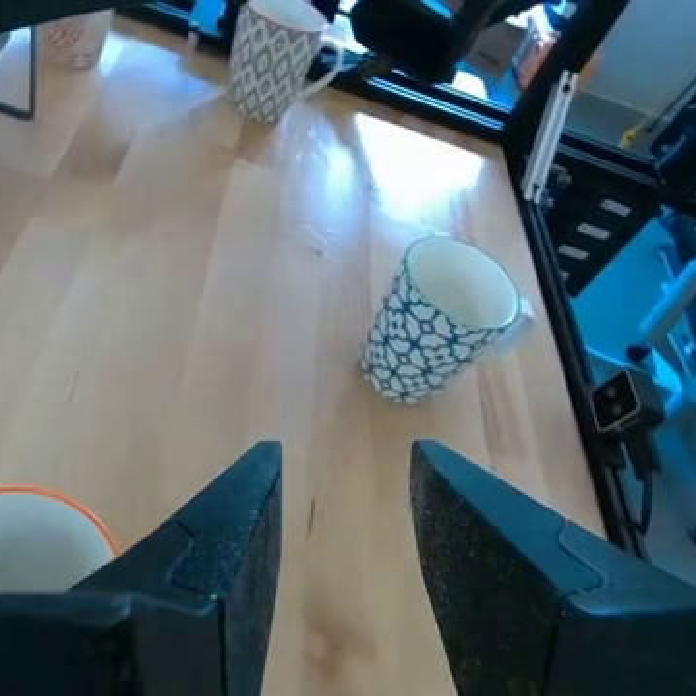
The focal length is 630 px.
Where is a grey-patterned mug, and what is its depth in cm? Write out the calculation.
Location: (484, 318)
Opposite edges: (364, 353), (503, 270)
Size in pixels = sqrt((503 - 364)^2 + (353 - 270)^2) = 162 px
True size: about 11.5 cm
Distance = focal length * true size / size in pixels = 630 * 11.5 / 162 = 44.7 cm
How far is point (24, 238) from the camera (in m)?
0.47
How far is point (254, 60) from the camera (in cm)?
61.5
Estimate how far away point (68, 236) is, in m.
0.48
